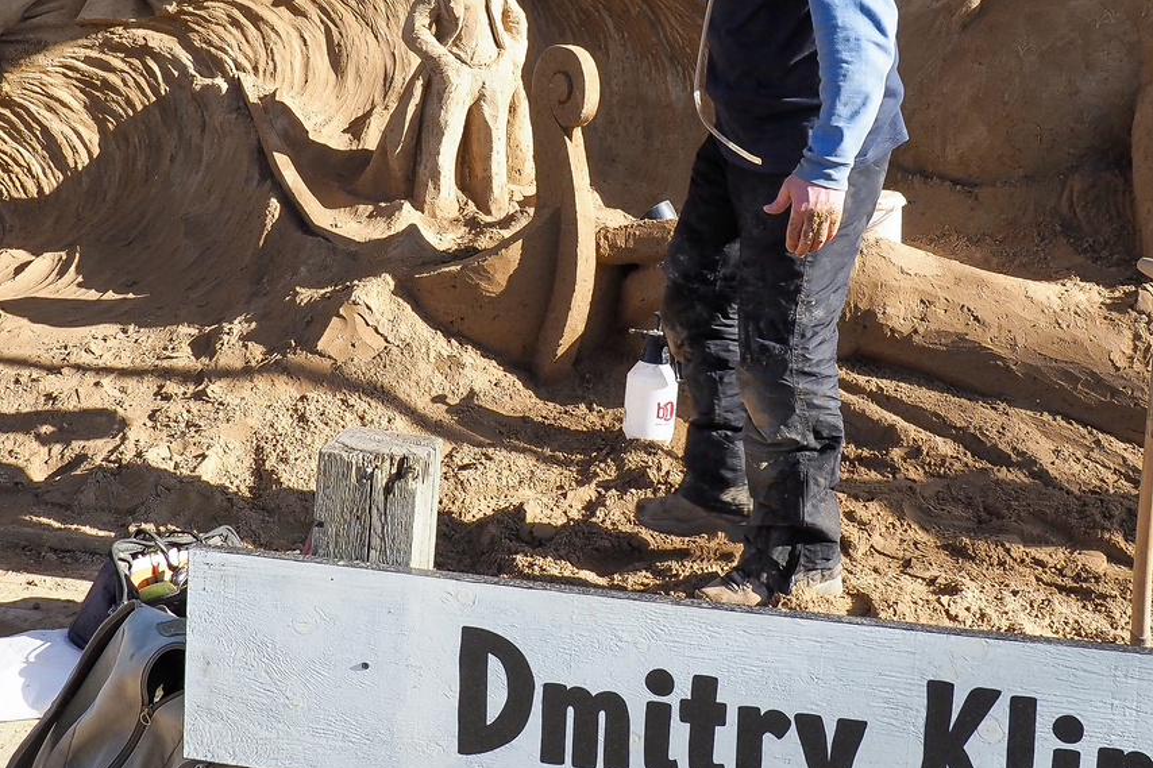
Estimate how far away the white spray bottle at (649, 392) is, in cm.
430.9
